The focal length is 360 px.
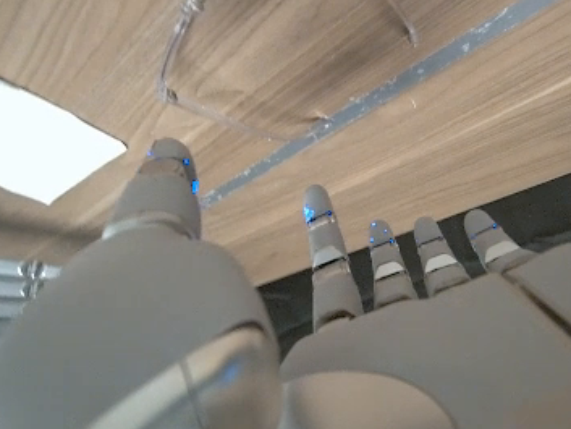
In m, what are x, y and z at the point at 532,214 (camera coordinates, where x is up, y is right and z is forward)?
(0.000, 0.319, 0.420)

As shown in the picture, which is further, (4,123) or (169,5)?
(4,123)

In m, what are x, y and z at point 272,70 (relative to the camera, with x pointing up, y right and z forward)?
(0.105, -0.008, 0.293)

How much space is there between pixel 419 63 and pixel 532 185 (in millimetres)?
274

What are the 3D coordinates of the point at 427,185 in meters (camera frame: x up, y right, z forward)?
(0.034, 0.181, 0.432)

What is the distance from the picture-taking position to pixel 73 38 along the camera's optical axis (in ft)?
0.905

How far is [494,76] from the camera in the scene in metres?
0.289

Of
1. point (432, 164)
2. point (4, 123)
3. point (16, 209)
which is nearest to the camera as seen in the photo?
point (4, 123)

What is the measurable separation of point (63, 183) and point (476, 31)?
420 millimetres

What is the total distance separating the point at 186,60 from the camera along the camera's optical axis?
11.36 inches

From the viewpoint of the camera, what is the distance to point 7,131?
1.149 ft

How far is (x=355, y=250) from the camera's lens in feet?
1.952

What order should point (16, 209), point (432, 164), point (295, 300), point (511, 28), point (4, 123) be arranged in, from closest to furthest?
point (511, 28) < point (4, 123) < point (432, 164) < point (16, 209) < point (295, 300)

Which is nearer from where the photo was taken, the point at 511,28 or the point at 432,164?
the point at 511,28

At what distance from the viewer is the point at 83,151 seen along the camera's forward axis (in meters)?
0.377

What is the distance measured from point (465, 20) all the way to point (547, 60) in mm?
91

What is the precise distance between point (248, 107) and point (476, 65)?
0.197m

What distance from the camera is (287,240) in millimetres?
563

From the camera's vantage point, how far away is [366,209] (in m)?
0.481

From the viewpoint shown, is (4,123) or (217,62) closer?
(217,62)

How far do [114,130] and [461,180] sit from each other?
37.9 cm

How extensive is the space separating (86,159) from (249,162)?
15.5cm

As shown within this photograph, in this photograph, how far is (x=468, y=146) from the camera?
0.365 m
